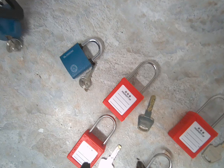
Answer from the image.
1. What's the camera depth reading for the spare blue padlock seen at 76,63?
A: 328 millimeters B: 191 millimeters
B
2. Depth reading at the red padlocks seen at 123,99?
A: 177 millimeters B: 316 millimeters C: 563 millimeters
A
3. Can you tell how far the key seen at 13,44 is from the camera?
A: 208 millimeters B: 97 millimeters
A
4. how far away is point 164,122 from the camera in this shot
A: 191 millimeters B: 116 millimeters C: 312 millimeters
A
5. what's the real distance the spare blue padlock seen at 76,63 to the red padlocks seen at 123,99
A: 392 millimeters B: 39 millimeters C: 84 millimeters D: 181 millimeters
C
